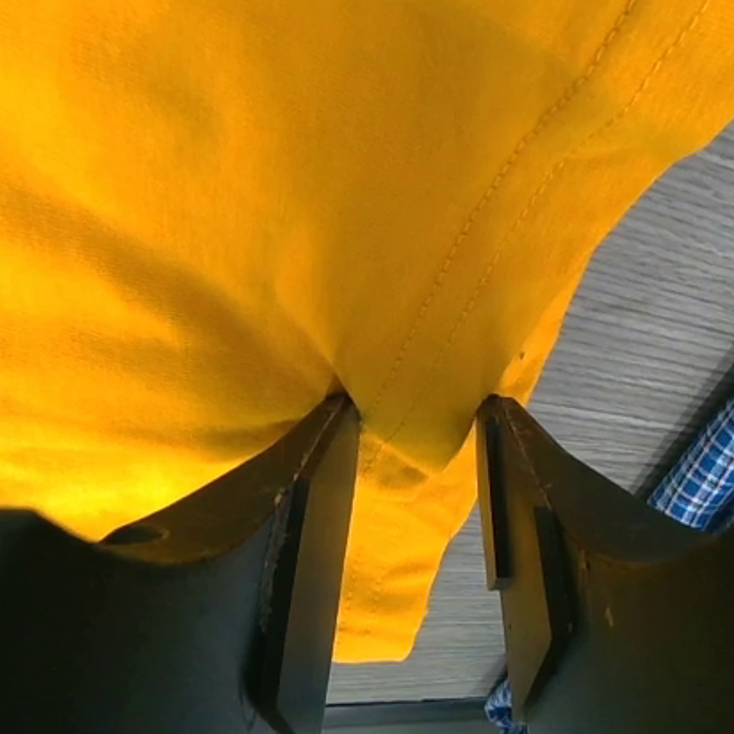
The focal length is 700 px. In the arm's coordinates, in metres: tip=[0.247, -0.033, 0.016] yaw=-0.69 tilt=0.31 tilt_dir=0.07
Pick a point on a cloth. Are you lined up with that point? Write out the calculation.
Cloth: pixel (209, 164)
Spot straight below the gripper: (415, 409)
Error right in the image: about -0.033 m
Error up in the image: about 0.060 m
Image right, in the arm's axes = (cos(yaw), sin(yaw)) = (cos(-0.69), sin(-0.69)) = (0.771, -0.637)
Image up, in the arm's axes = (-sin(yaw), cos(yaw)) = (0.637, 0.771)
Move = error right * image right + error up * image up = -0.033 * (0.771, -0.637) + 0.060 * (0.637, 0.771) = (0.013, 0.067) m
New position = tip + move = (0.247, -0.033) + (0.013, 0.067) = (0.260, 0.034) m
Distance to move = sqrt(0.013^2 + 0.067^2) = 0.068 m
Lined up (within 0.02 m)? 0.068 >= 0.02, so no
